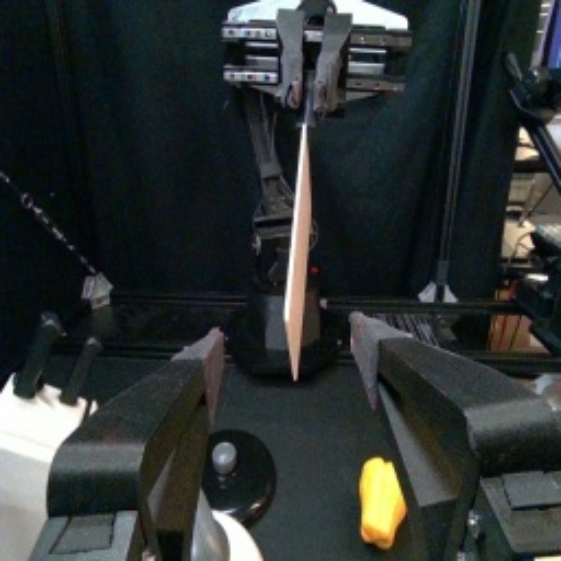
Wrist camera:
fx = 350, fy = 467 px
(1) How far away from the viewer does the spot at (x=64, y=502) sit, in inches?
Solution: ~2.7 inches
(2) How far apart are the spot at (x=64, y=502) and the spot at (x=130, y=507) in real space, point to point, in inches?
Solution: ~0.5 inches
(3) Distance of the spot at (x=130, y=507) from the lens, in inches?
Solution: ~2.7 inches
